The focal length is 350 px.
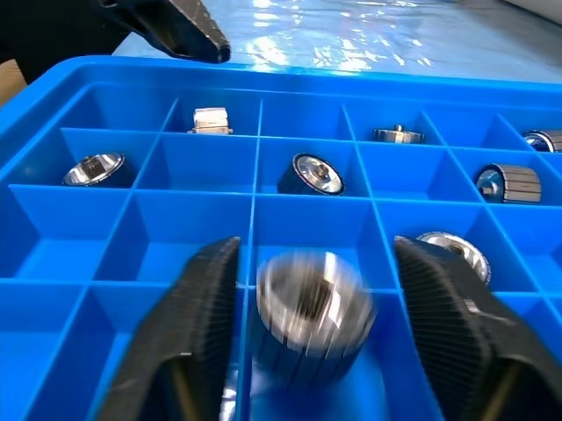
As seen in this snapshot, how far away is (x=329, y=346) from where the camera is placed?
9.1 centimetres

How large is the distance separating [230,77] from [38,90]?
102mm

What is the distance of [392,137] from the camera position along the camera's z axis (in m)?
0.208

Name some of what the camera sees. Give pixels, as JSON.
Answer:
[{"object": "blue tray", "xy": [133, 79]}, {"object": "metal roller", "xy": [306, 314]}]

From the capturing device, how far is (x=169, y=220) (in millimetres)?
157

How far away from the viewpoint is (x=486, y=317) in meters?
0.065

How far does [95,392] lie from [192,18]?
0.122 m

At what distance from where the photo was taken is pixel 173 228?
0.159 m

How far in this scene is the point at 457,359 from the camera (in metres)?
0.068

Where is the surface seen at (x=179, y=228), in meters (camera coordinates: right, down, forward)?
(-0.046, 0.007, 0.159)

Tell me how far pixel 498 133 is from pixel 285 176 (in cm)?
14.6

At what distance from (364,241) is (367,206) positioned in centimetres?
1.6

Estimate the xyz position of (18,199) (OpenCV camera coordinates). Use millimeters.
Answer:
(-113, -7, 147)

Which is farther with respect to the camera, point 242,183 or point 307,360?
point 242,183

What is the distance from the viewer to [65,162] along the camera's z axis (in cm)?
17.9

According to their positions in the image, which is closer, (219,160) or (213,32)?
(213,32)

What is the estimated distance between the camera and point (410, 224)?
16.0cm

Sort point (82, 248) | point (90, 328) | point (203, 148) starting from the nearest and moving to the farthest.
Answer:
1. point (90, 328)
2. point (82, 248)
3. point (203, 148)
